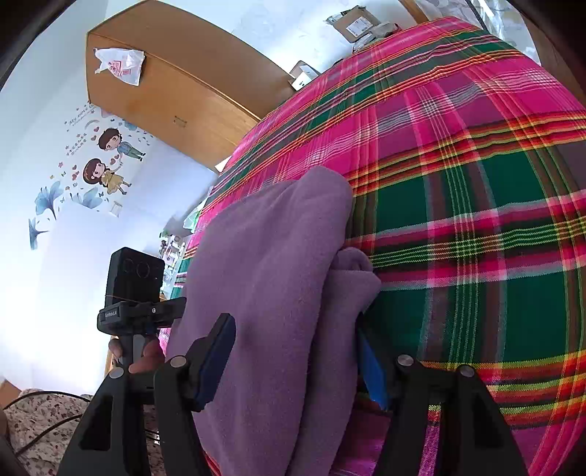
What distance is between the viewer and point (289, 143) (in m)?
0.30

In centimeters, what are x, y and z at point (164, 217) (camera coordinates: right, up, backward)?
(-96.8, 29.6, -149.8)

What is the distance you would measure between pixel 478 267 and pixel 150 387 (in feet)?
0.47

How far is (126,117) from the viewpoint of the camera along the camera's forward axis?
114.4 centimetres

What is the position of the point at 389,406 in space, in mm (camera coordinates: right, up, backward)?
(32, -50, -57)

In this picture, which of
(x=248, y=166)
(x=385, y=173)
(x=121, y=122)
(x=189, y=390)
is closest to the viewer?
(x=189, y=390)

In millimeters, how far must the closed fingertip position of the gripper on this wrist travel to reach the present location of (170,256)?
1406

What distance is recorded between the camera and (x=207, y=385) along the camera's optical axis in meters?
0.07

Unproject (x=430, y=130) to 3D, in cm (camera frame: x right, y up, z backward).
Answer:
(9.8, 8.9, -11.7)

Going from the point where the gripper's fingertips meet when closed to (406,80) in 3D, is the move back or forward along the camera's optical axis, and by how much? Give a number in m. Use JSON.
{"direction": "forward", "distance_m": 0.027}

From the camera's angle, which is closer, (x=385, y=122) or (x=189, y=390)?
(x=189, y=390)

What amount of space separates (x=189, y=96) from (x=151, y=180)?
30.13 inches

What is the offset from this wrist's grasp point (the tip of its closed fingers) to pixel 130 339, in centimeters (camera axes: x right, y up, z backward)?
(-19.9, -6.5, -7.8)

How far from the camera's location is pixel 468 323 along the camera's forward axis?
67mm

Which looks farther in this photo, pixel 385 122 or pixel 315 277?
pixel 385 122

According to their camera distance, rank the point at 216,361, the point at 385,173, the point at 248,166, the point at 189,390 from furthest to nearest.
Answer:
1. the point at 248,166
2. the point at 385,173
3. the point at 216,361
4. the point at 189,390

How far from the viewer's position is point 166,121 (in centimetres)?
116.3

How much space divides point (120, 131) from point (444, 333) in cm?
209.9

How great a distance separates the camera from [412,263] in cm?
10.0

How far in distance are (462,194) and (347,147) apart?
0.397 ft

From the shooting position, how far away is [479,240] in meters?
0.07

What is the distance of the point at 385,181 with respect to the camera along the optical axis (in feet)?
0.44

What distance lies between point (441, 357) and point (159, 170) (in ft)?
6.23

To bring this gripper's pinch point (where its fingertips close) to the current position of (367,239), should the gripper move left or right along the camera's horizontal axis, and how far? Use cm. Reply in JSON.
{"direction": "right", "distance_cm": 4.4}

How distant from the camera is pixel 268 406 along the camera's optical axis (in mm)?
86

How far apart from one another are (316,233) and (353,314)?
44 mm

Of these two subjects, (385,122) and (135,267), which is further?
(135,267)
